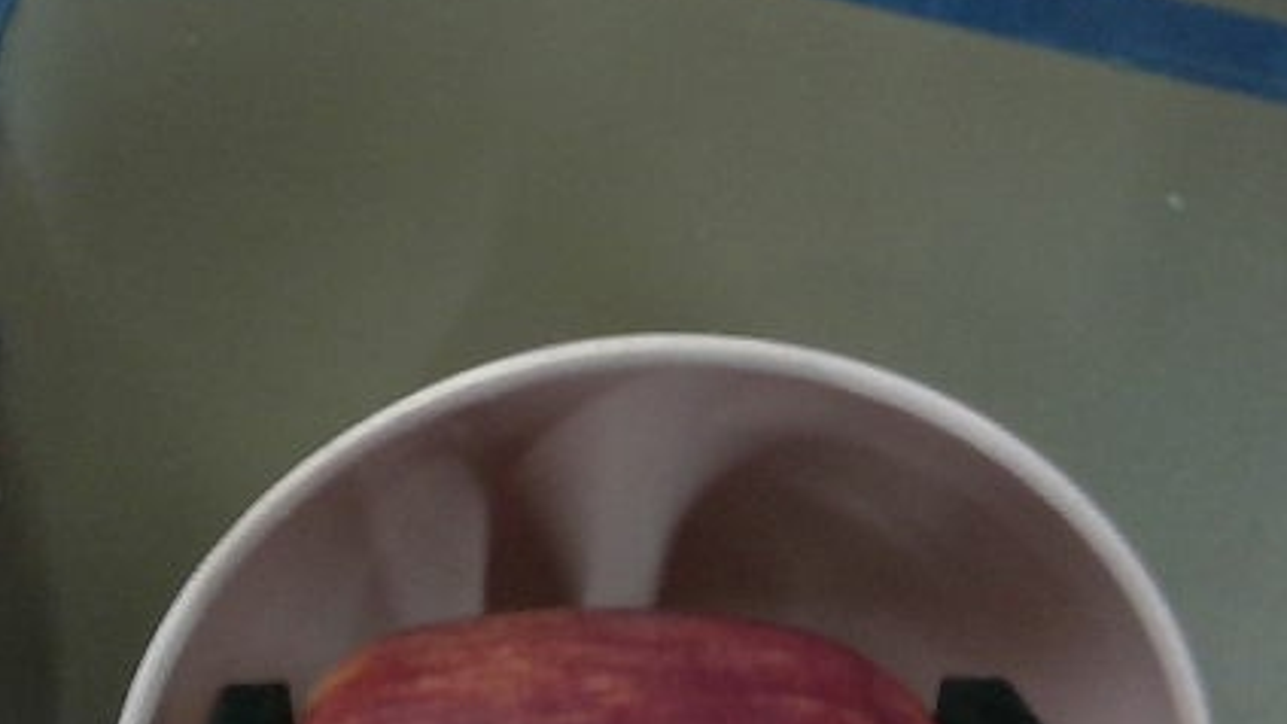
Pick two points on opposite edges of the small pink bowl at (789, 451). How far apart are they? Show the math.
True span ≈ 12.2 cm
Edge pixels: (182, 586), (1153, 581)
Span in pixels = √((1153 - 182)² + (586 - 581)²) = 971 px
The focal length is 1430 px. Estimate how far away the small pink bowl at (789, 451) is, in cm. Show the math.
Depth = focal length · true span / span in pixels = 1430 · 12.2 / 971 = 18.0 cm
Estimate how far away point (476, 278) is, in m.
0.19
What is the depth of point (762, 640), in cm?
14.0
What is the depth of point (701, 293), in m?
0.19
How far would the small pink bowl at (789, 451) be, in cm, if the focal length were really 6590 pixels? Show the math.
Depth = focal length · true span / span in pixels = 6590 · 12.2 / 971 = 82.8 cm
